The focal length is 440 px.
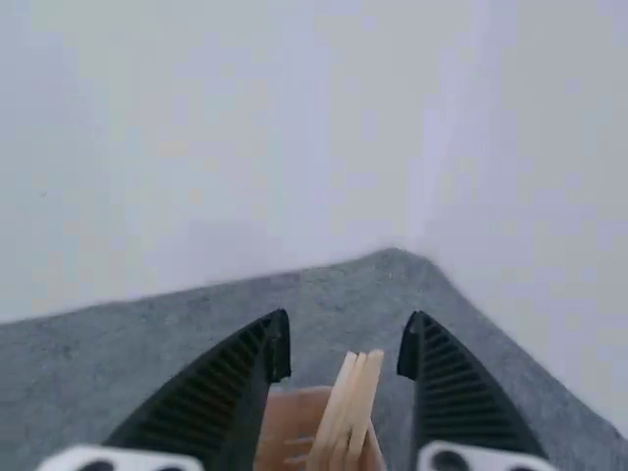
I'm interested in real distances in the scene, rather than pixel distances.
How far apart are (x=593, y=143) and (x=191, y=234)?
0.396 metres

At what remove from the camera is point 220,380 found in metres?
0.096

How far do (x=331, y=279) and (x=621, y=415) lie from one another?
0.309m

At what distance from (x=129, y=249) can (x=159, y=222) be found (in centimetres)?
4.4

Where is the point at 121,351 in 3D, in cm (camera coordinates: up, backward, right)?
(-11.2, -41.3, -17.3)

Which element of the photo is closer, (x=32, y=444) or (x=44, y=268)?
(x=32, y=444)

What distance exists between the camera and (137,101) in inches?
15.21

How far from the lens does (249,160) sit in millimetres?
463

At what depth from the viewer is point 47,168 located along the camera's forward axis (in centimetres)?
39.2

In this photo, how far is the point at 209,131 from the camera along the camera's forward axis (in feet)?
1.403

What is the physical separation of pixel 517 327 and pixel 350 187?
9.73 inches

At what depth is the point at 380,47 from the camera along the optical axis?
1.429 ft

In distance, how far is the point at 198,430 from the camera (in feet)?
0.277

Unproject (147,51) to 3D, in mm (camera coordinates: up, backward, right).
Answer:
(145, -363, -130)

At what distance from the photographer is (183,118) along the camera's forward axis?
411 millimetres

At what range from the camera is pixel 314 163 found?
1.632ft

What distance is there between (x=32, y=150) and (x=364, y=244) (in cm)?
38.9

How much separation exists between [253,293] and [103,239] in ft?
0.539

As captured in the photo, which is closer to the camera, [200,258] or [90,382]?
[90,382]

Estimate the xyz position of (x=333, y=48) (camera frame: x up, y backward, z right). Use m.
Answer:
(0.171, -0.420, 0.023)
